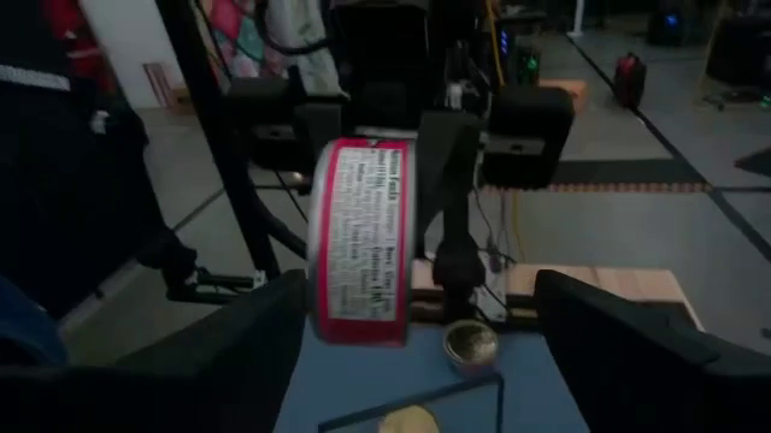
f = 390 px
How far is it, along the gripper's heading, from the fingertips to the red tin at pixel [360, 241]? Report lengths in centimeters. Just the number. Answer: 0.8
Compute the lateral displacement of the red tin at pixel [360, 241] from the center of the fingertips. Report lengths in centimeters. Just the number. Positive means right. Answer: -1.9
